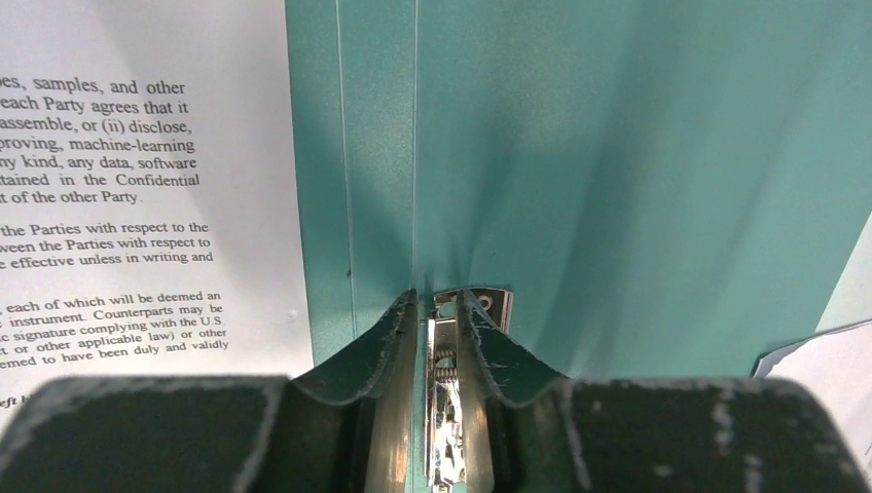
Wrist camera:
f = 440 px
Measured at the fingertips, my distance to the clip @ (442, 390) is 3.7 cm.
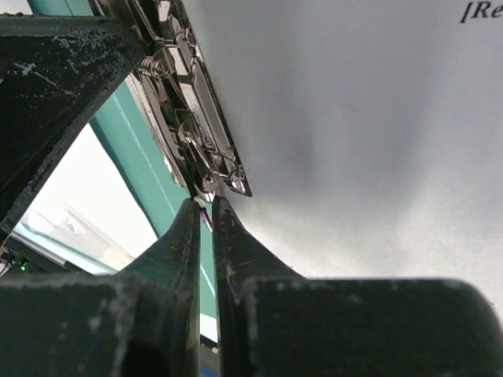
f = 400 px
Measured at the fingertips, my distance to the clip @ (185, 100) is 4.6 cm.
